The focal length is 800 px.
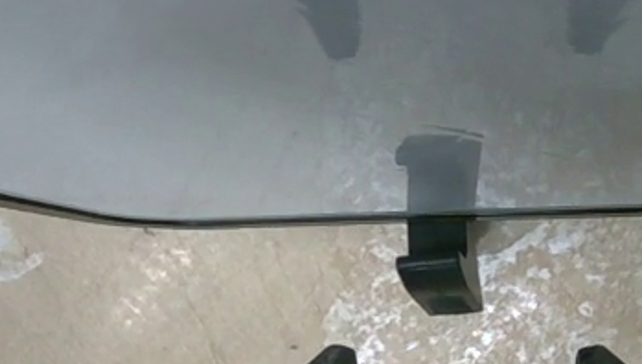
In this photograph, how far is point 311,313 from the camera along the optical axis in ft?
0.70

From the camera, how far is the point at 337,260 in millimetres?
205

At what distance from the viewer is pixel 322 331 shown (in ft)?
0.70

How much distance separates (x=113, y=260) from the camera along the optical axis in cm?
22.1

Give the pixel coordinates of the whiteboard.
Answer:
(232,11)

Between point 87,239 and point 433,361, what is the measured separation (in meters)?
0.10

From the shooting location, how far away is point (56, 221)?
0.725 feet

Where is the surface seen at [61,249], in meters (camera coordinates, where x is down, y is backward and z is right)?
(0.018, -0.224, -0.066)

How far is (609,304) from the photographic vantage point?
19.0 cm

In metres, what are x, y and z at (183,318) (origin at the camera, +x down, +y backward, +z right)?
(0.037, -0.223, -0.036)

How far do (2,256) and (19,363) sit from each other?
0.03 metres

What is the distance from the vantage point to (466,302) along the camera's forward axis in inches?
7.53

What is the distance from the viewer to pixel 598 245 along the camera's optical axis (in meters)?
0.19
